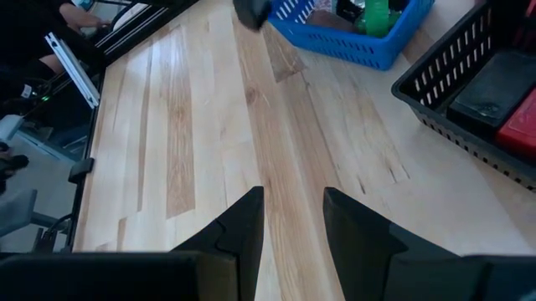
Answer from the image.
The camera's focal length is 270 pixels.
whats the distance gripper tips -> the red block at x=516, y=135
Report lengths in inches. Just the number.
7
